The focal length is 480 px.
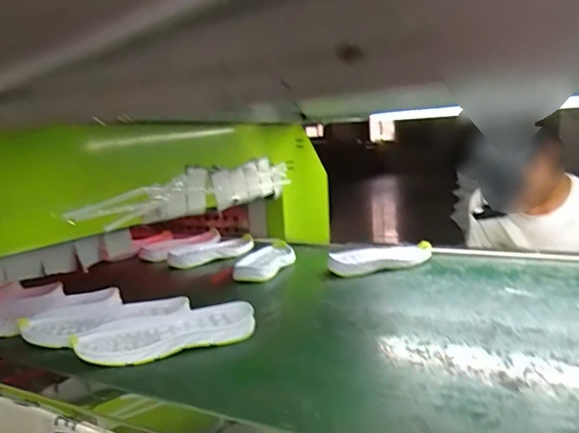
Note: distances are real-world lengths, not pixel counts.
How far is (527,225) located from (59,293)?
3.930 feet

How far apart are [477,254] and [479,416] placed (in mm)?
572

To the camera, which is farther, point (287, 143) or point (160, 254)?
point (287, 143)

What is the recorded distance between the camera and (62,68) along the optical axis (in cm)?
10.1

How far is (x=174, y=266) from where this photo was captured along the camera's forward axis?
0.971 m

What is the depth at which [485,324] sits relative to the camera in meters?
0.586

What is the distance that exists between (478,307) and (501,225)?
0.805 m

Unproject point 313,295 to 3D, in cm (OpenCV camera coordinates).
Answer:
(3.9, 12.9, 77.5)

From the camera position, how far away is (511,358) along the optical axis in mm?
497

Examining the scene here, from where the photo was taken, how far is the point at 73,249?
648 mm

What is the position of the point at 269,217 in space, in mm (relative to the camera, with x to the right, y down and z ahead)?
(-49, 2, 1173)

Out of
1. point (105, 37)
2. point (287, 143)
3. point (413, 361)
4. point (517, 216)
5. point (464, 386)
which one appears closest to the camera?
point (105, 37)

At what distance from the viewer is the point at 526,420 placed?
0.388 metres

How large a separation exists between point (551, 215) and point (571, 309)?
31.94 inches

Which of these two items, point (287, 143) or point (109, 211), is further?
point (287, 143)

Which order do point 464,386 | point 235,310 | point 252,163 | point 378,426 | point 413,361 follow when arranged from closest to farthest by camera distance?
1. point 378,426
2. point 464,386
3. point 413,361
4. point 235,310
5. point 252,163

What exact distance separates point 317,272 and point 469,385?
0.451m

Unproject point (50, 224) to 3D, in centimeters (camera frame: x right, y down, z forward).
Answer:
(-29.8, 0.9, 59.6)

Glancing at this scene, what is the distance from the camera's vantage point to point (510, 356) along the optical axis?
0.502 meters

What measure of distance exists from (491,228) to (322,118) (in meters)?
0.611

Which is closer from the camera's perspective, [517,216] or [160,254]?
[160,254]

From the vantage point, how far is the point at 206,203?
0.882m

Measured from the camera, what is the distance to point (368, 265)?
2.777 ft
